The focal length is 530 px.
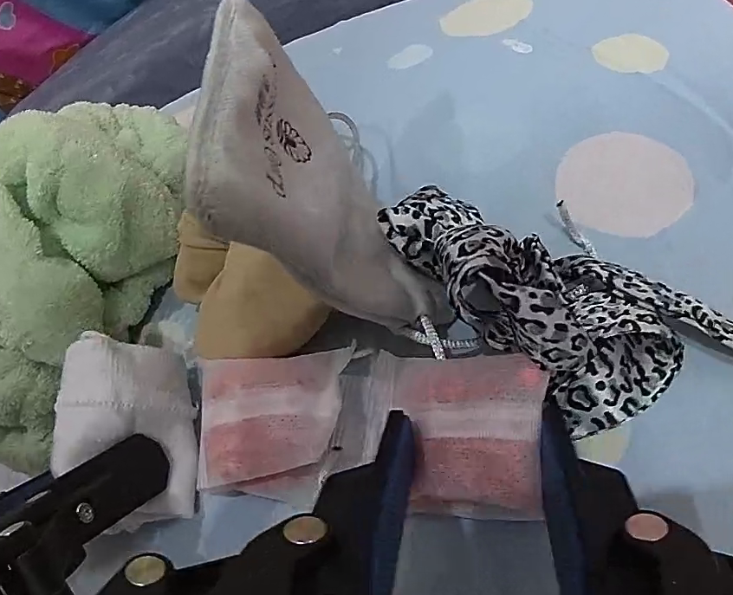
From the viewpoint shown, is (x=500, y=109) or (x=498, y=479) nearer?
(x=498, y=479)

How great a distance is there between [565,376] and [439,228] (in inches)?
1.84

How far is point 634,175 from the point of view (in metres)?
0.154

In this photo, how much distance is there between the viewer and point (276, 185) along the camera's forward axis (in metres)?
0.107

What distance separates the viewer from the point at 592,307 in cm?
11.2

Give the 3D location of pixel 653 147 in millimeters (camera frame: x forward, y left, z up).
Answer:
(157, -95, 52)

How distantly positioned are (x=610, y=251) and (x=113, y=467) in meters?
0.154

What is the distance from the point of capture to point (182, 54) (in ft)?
1.521

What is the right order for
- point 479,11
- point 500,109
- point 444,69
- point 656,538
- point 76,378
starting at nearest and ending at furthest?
point 656,538
point 76,378
point 500,109
point 444,69
point 479,11

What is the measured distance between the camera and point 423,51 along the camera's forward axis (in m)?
0.246

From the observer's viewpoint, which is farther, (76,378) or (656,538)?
(76,378)

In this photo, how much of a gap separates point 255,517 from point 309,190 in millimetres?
93

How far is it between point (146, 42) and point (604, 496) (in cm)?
61.8

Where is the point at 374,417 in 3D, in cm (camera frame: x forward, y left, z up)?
(13.2, -0.2, -3.0)

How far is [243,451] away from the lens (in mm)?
143

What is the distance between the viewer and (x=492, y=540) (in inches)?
4.53

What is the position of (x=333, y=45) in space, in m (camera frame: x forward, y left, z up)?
(0.292, 0.025, 0.147)

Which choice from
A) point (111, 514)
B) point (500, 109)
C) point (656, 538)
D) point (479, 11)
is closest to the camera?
point (656, 538)

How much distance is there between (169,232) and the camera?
19.2cm

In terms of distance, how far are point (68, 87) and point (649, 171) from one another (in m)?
0.662

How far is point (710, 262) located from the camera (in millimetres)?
127

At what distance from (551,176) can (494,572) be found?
4.88 inches

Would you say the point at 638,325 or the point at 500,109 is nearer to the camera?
the point at 638,325
